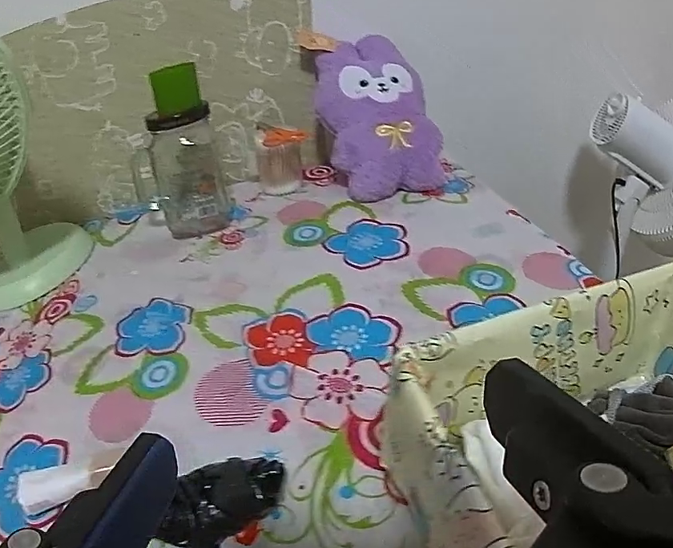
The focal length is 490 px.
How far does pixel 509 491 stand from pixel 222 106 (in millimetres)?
574

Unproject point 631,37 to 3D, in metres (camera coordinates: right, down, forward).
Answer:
(0.517, -0.434, 0.694)

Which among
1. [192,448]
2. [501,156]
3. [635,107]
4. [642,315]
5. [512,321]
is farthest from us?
[501,156]

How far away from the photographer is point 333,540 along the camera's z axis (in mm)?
234

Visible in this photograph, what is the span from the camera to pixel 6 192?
40.7 centimetres

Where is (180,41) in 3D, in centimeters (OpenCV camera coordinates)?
(-19.9, -29.3, 55.2)

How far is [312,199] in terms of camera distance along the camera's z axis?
58.4cm

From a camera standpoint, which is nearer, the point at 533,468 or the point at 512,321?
the point at 533,468

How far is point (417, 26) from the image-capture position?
0.618 meters

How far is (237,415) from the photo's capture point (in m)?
0.315

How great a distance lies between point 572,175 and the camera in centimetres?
81.4

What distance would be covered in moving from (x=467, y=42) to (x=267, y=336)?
527mm

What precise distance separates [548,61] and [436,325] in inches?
22.13

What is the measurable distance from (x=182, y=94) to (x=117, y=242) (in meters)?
0.200

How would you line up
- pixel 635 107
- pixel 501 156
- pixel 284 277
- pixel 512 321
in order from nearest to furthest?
pixel 512 321 → pixel 284 277 → pixel 635 107 → pixel 501 156

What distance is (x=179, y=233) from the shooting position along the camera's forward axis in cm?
53.3

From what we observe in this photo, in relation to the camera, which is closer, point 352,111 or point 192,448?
point 192,448

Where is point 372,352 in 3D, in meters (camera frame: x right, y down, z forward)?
(0.026, 0.057, 0.353)

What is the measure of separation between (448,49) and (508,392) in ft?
2.174

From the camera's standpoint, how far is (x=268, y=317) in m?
0.401

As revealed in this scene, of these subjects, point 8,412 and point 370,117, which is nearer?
point 8,412

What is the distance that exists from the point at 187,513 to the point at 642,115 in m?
0.726

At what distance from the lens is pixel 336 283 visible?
1.416 ft
